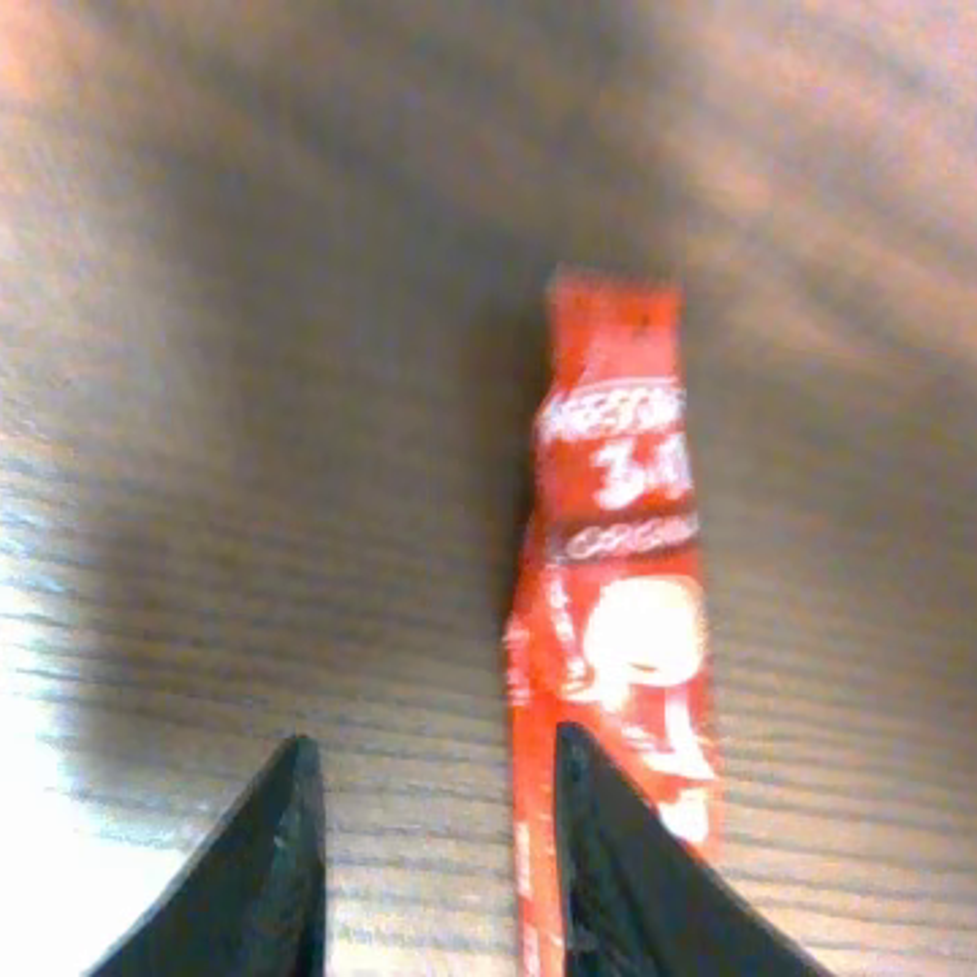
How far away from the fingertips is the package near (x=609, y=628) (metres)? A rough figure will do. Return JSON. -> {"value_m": 0.04}
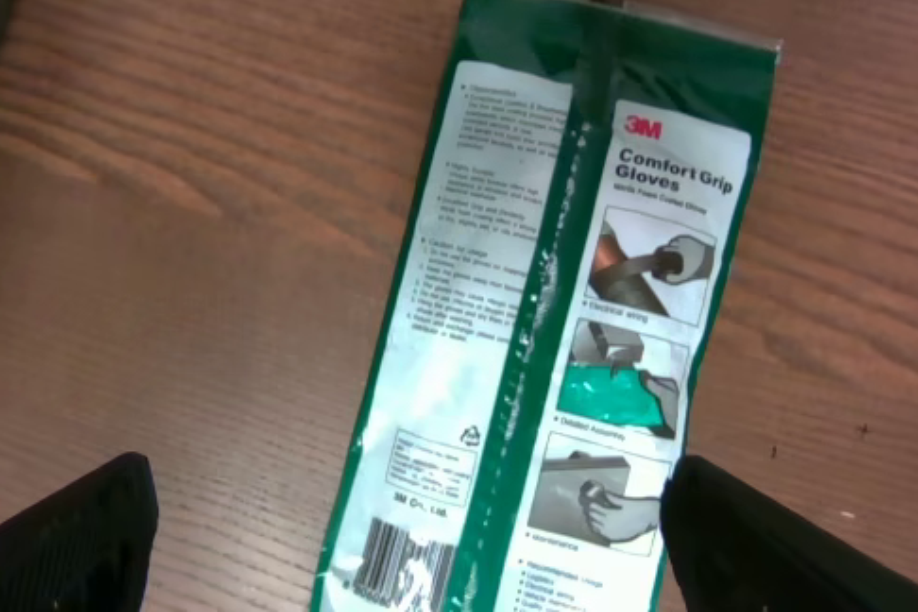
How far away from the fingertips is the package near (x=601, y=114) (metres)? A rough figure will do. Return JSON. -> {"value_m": 0.21}
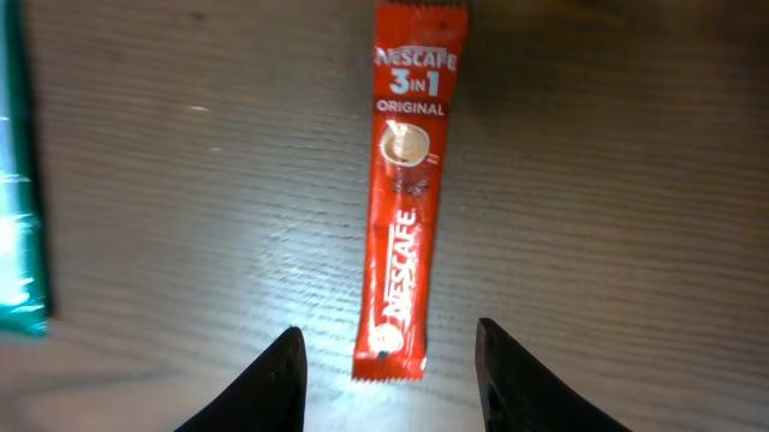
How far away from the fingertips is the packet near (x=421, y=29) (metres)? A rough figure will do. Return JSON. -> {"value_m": 0.11}
